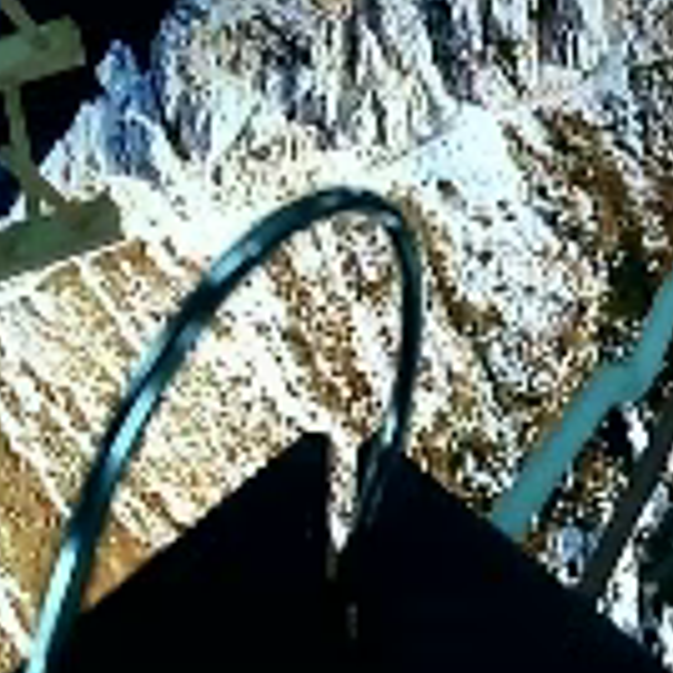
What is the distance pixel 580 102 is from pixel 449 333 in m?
0.12

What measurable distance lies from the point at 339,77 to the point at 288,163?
0.05 meters

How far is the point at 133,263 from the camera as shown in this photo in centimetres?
55.8

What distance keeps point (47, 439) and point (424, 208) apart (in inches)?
7.93

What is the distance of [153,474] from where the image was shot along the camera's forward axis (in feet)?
1.77

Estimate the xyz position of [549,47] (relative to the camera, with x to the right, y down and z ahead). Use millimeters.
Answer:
(96, -131, 543)

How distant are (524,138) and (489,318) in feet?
0.28

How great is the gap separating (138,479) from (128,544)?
0.03 metres

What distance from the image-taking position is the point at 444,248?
53.5 centimetres

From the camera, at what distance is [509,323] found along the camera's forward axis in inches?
20.62

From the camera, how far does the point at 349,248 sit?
1.779 feet

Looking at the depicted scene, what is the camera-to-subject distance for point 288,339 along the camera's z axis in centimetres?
54.0

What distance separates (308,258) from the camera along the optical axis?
0.55 m

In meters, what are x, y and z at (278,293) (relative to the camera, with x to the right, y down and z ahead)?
(-0.026, -0.019, 0.545)

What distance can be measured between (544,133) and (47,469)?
271 mm

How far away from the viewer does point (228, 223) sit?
21.84 inches

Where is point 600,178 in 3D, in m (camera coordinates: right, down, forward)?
(0.115, -0.069, 0.528)

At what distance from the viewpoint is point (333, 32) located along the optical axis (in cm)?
56.2
